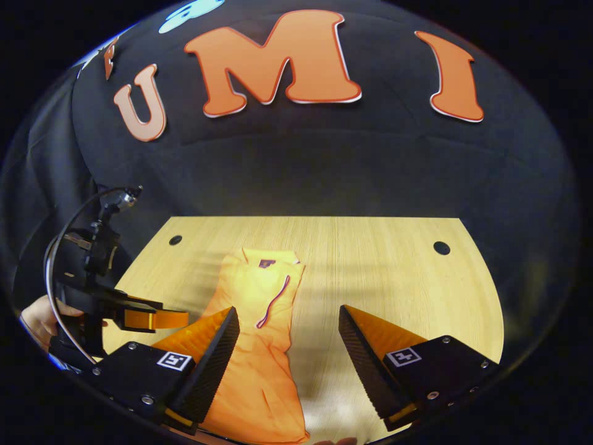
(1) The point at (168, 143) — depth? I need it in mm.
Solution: About 470 millimetres.
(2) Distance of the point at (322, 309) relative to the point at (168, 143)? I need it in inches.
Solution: The distance is about 25.9 inches.
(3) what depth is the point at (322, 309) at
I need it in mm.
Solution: About 364 millimetres from the camera.
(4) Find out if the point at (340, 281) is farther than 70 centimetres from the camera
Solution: nope
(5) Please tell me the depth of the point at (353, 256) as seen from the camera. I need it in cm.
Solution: Looks like 47.6 centimetres.
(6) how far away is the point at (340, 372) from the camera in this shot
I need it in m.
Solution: I'd say 0.241 metres.
